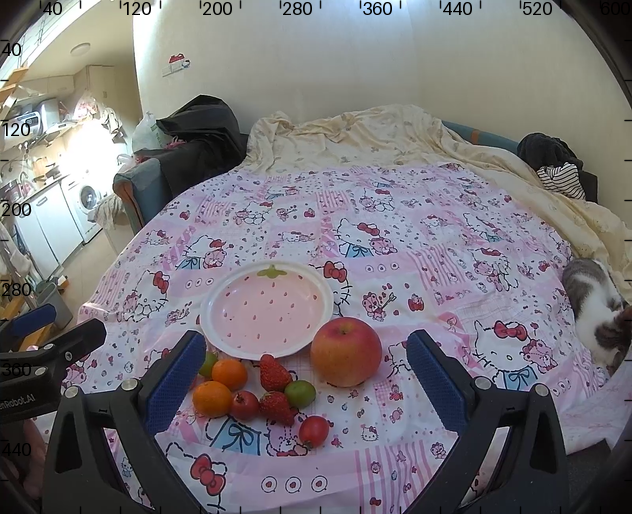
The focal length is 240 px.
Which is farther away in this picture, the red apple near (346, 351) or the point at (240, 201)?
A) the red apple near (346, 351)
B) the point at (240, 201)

B

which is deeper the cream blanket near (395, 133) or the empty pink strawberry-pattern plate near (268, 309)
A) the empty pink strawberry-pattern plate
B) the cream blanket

B

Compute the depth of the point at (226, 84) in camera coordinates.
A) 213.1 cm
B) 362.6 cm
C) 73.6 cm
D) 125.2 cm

D

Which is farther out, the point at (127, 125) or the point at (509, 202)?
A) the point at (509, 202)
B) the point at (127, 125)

B

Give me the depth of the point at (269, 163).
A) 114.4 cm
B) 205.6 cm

A

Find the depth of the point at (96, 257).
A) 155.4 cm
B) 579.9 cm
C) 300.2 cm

A

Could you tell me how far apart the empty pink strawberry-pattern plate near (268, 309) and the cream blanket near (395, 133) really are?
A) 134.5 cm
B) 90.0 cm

A

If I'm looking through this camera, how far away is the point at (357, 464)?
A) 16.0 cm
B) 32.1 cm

A

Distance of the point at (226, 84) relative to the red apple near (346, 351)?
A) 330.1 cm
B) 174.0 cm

B

